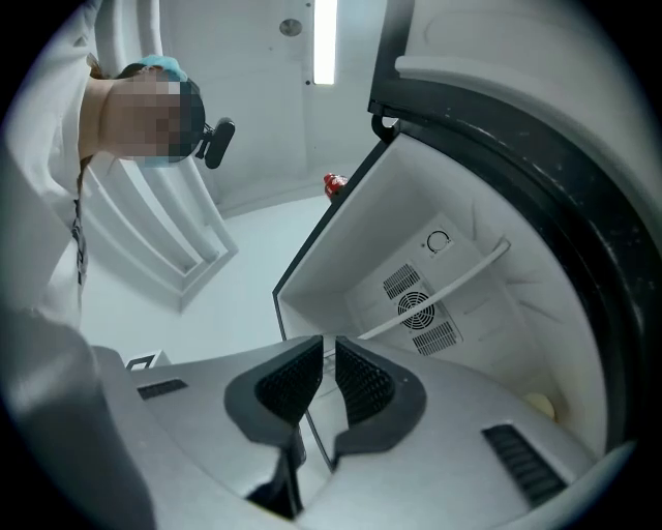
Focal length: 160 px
Query: Of the surface at 287,208 and the surface at 280,293, which sits deeper in the scene?
[1] the surface at 287,208 [2] the surface at 280,293
Result: 1
Query: Less than 1.4 feet from the camera: is that where the surface at 202,253 is?
[1] Yes [2] No
Result: 2
Query: So how far is the surface at 238,211 from the surface at 280,293?
[1] 4 feet [2] 6 feet
Result: 2
Query: What's the range from the camera to the surface at 238,211?
[1] 3 feet [2] 6 feet [3] 2 feet
Result: 2
Query: Distance of the surface at 297,148 from camera < 2.5 feet?
[1] No [2] Yes
Result: 1
Query: Tell me how far into the scene the surface at 258,146 sits, measured from the camera.
[1] 5 feet [2] 3 feet [3] 9 feet [4] 2 feet
Result: 1
